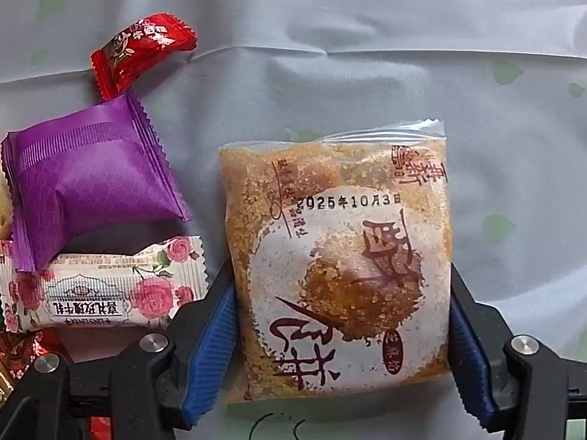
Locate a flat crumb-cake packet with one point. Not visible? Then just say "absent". x=341, y=260
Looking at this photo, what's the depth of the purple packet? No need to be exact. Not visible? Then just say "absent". approximately 10cm
